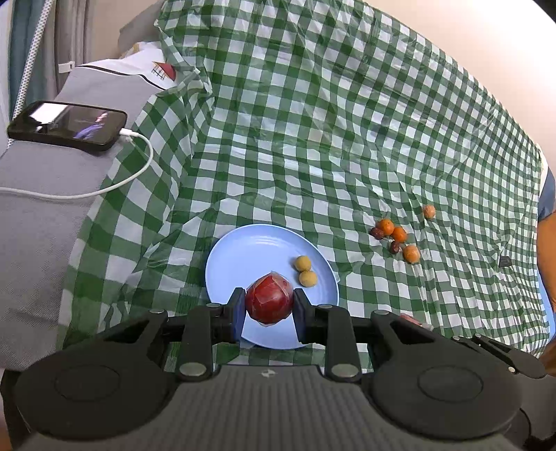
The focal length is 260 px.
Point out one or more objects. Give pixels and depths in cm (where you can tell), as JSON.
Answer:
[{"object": "checked cloth", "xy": [313, 121], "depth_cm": 59.9}, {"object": "dark red film-wrapped fruit", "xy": [269, 298]}, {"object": "phone", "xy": [68, 125], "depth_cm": 21.3}, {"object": "blue plate", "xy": [243, 257], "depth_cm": 38.4}]

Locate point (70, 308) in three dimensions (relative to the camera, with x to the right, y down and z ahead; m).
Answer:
(-0.158, 0.062, 0.152)

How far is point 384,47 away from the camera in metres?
0.494

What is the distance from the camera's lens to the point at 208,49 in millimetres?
477

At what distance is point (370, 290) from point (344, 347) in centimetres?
39.3

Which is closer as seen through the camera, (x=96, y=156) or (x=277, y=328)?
(x=96, y=156)

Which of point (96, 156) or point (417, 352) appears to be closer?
point (417, 352)

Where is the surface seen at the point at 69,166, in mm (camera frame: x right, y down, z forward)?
(-209, -68, 204)

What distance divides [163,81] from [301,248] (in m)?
0.385

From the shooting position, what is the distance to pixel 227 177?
0.486 metres

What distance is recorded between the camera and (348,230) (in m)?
0.508

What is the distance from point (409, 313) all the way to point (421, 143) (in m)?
0.522

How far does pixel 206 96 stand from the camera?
0.495m

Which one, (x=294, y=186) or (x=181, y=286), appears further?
(x=294, y=186)

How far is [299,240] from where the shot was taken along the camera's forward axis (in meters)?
0.421

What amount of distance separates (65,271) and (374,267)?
0.476m

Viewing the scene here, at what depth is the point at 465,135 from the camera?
0.632 m

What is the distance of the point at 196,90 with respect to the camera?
42.6 cm
